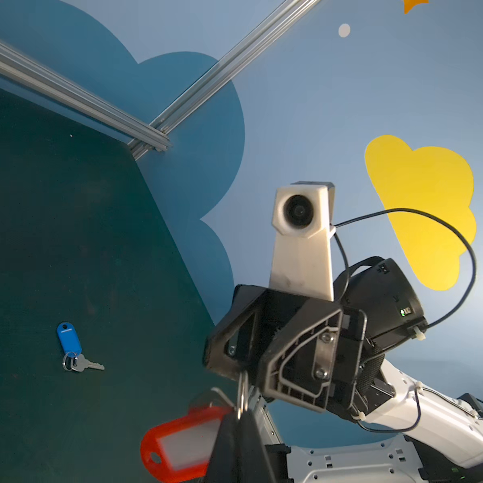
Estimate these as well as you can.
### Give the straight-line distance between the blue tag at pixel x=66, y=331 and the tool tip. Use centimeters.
36.0 cm

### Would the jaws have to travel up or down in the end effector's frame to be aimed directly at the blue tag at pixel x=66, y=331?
down

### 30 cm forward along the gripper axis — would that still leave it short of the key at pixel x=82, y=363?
no

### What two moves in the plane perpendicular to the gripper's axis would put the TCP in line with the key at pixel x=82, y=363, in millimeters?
left 208 mm, then down 189 mm

